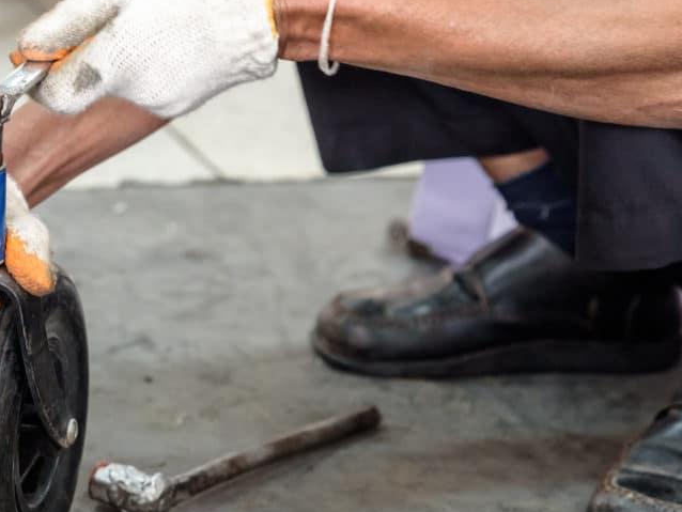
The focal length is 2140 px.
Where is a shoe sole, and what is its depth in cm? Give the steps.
Position in the image: (521, 359)
Opposite edges: (327, 362), (678, 356)
Size in the image = sqrt((678 - 327)^2 + (362 - 356)^2) = 351 px
True size ≈ 27.7 cm
Depth = focal length * true size / size in the image = 2140 * 27.7 / 351 = 168.9 cm
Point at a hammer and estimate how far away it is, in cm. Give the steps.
Position in the image: (214, 472)
Opposite edges: (90, 496), (381, 418)
Size in the image = sqrt((381 - 90)^2 + (496 - 418)^2) = 301 px
True size ≈ 20.1 cm
Depth = focal length * true size / size in the image = 2140 * 20.1 / 301 = 142.9 cm
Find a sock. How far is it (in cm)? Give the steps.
Position in the image: (542, 205)
Opposite edges: (517, 175), (574, 253)
Size in the image = sqrt((574 - 517)^2 + (253 - 175)^2) = 97 px
True size ≈ 7.4 cm
Depth = focal length * true size / size in the image = 2140 * 7.4 / 97 = 163.3 cm
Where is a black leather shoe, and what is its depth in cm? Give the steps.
Position in the image: (506, 317)
Opposite edges: (314, 328), (676, 311)
Size in the image = sqrt((676 - 314)^2 + (328 - 311)^2) = 362 px
True size ≈ 28.5 cm
Depth = focal length * true size / size in the image = 2140 * 28.5 / 362 = 168.5 cm
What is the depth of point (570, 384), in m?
1.677
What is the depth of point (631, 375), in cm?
170.0
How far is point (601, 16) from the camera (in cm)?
131.5
